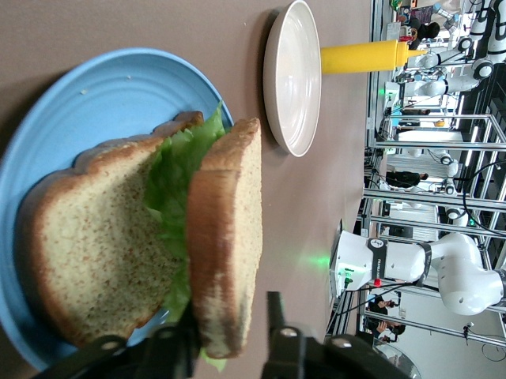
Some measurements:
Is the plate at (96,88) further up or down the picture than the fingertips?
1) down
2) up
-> 2
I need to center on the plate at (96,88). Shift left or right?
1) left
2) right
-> 1
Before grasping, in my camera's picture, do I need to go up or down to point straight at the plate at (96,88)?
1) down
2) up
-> 2
